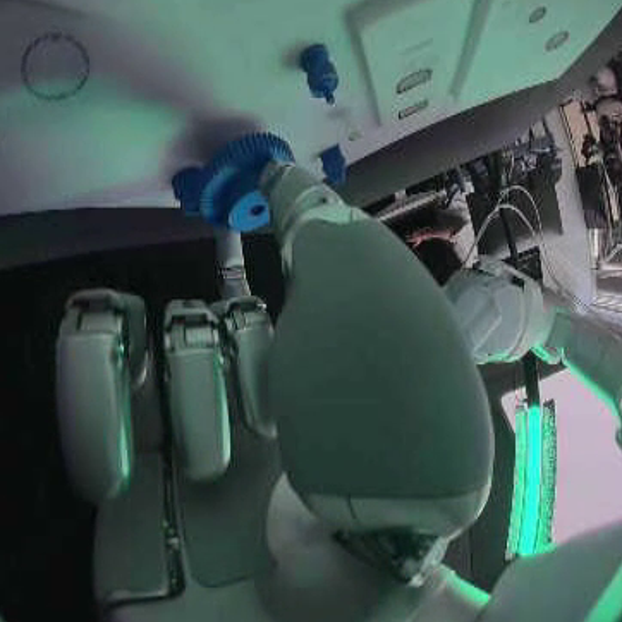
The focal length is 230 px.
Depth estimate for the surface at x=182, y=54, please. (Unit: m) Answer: approx. 0.052 m
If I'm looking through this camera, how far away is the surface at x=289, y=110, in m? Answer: approx. 0.112 m
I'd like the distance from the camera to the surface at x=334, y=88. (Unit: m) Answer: approx. 0.082 m
